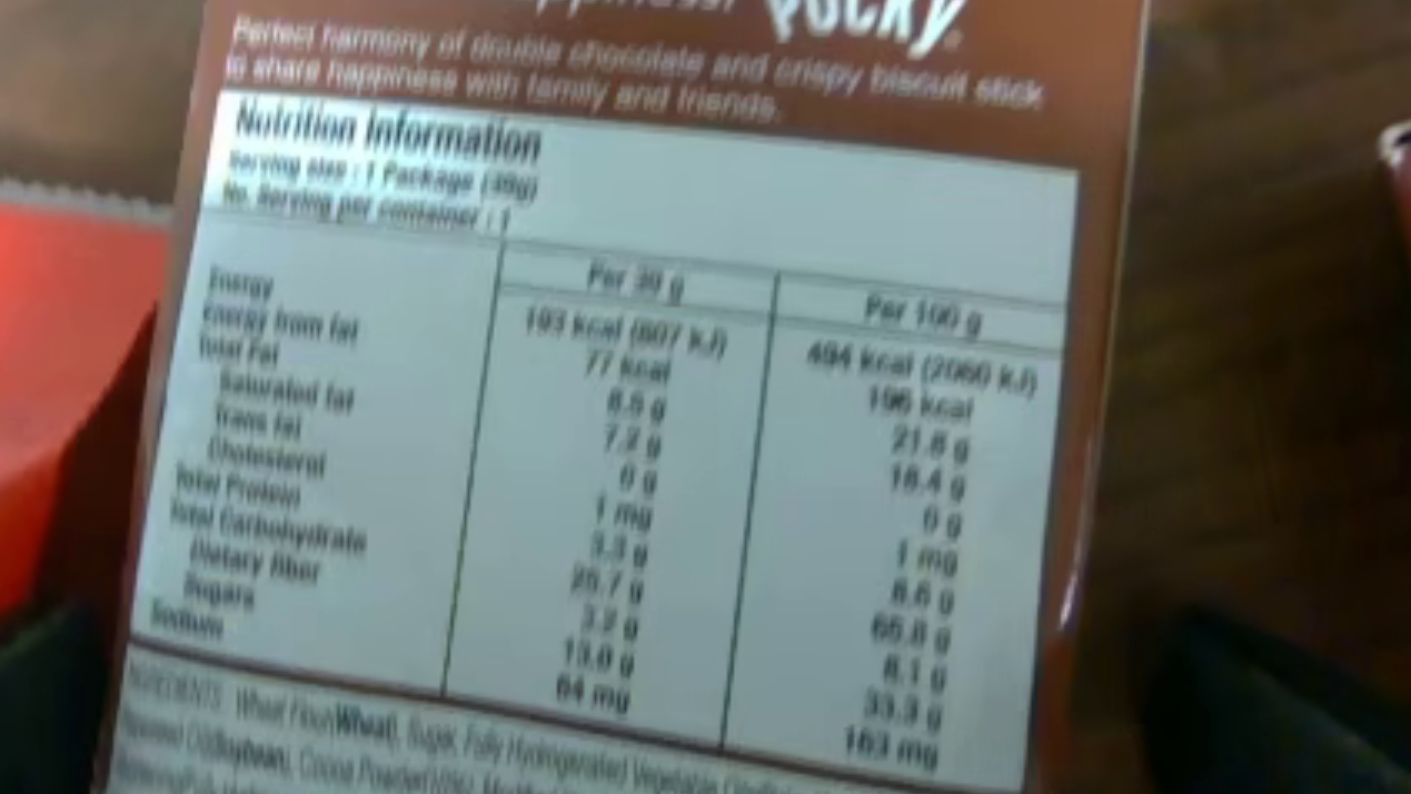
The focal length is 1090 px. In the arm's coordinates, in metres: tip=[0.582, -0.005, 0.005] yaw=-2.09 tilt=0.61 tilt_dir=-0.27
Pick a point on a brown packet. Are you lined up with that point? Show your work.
Brown packet: pixel (622, 422)
Where the gripper would land if lowered vertically: (608, 655)
Offset right in the picture ≈ 0.005 m
Offset up in the picture ≈ 0.020 m
Picture right, in the arm's axes = (cos(yaw), sin(yaw)) = (cos(-2.09), sin(-2.09)) = (-0.496, -0.868)
Picture up, in the arm's axes = (-sin(yaw), cos(yaw)) = (0.868, -0.496)
Move = offset right · picture right + offset up · picture up = 0.005 · (-0.496, -0.868) + 0.020 · (0.868, -0.496) = (0.015, -0.014) m
Target = tip + move = (0.582, -0.005) + (0.015, -0.014) = (0.597, -0.019) m
Length of the move = √(0.015² + (-0.014)²) = 0.021 m
Lined up (within 0.02 m)? 0.021 ≥ 0.02, so no
